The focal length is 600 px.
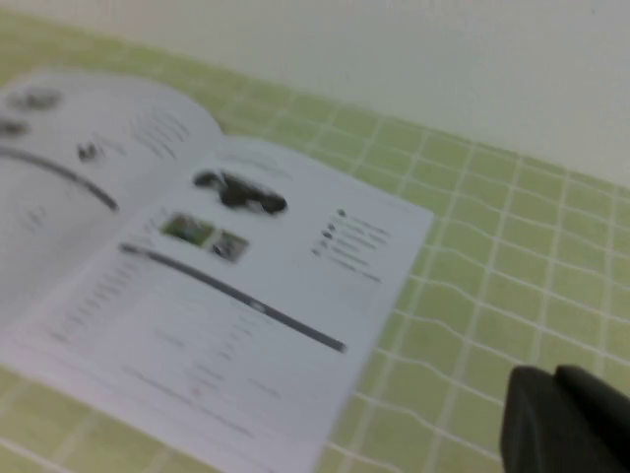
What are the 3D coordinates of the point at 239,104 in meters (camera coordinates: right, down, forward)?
(-0.073, -0.144, 0.596)

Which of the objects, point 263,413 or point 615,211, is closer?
point 263,413

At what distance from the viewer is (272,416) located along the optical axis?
1.223 feet

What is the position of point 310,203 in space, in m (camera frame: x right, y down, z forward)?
(-0.002, -0.040, 0.510)

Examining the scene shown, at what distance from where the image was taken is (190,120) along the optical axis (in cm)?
55.4

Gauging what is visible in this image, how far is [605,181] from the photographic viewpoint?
598 mm

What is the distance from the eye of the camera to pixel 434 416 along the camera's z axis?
39.5 centimetres

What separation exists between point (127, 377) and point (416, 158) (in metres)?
0.343

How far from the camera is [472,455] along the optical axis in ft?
1.254

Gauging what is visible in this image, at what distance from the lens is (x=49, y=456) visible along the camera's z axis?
1.092 feet

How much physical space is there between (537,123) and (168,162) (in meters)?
0.354

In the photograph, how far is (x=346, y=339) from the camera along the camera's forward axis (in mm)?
421

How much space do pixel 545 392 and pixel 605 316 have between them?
1.394ft

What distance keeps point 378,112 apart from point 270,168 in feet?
0.517

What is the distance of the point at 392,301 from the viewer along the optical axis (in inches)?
17.84

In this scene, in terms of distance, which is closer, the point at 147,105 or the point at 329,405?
the point at 329,405

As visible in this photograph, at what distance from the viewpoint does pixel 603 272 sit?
0.513 meters

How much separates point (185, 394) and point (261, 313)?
0.079 m

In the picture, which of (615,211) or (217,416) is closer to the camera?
(217,416)

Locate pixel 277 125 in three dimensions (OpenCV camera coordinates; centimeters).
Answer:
(-3.5, -12.1, 58.2)

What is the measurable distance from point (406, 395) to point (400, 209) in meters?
0.182
